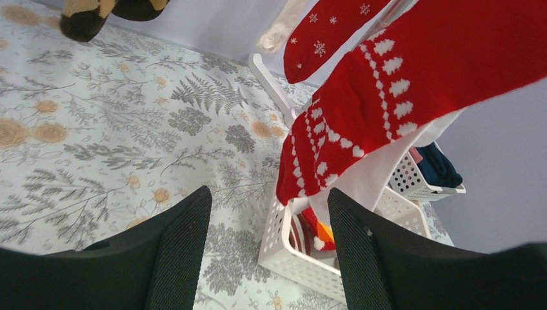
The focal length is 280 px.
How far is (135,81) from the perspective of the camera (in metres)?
0.43

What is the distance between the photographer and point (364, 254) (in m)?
0.09

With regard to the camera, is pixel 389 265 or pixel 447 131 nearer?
pixel 389 265

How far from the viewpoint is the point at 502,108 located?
2.309 ft

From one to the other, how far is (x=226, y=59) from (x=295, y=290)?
47.3 centimetres

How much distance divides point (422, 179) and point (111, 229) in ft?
1.96

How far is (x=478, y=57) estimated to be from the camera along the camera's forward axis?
5.97 inches

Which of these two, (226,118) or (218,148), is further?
(226,118)

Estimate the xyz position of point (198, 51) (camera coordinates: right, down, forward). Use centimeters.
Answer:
(-15.4, -21.6, 56.0)

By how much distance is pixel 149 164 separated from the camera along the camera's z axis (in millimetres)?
365

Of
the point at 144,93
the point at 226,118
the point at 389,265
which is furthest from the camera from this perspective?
the point at 226,118

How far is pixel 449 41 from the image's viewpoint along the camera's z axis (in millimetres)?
159

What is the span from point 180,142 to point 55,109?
154mm

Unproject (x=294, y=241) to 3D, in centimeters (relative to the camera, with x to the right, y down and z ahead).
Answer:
(2.8, 12.2, 40.3)

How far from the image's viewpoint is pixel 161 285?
82 millimetres

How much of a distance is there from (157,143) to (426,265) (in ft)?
1.28

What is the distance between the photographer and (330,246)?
1.354ft
